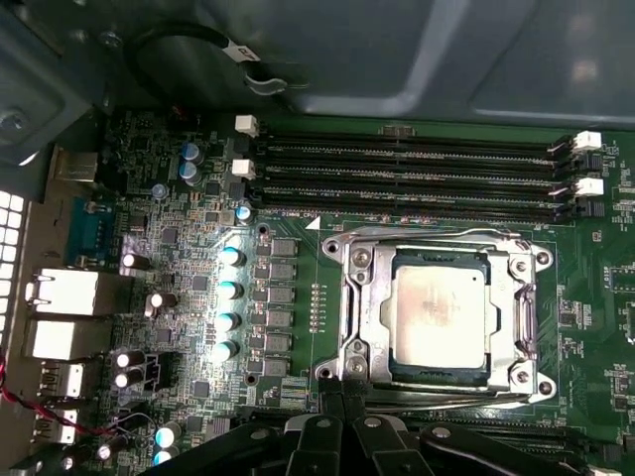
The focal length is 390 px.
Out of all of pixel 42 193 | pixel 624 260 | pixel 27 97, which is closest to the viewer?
pixel 27 97

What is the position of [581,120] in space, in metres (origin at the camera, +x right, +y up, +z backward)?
(0.121, 0.056, -0.178)

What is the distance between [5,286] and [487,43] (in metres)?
0.189

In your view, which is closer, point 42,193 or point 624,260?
point 42,193

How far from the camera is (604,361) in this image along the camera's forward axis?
0.168 meters

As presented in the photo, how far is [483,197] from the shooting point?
0.584ft

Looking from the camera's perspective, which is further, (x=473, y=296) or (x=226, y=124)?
(x=226, y=124)

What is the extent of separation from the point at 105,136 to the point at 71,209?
39mm

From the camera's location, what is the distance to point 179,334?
17.4cm

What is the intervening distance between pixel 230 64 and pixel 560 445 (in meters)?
0.204

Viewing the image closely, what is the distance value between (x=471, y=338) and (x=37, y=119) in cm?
17.8

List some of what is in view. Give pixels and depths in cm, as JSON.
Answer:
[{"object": "cpu cover", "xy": [518, 315], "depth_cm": 16.6}, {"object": "thin lever rod", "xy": [452, 234], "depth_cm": 17.4}]

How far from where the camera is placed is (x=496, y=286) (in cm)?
16.7

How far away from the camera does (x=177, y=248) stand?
18.0cm

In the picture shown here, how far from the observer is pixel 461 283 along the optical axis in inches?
6.55

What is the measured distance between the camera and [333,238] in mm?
178

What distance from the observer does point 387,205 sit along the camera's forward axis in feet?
0.579

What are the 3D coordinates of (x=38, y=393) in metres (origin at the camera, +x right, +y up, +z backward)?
(-0.112, -0.060, -0.156)
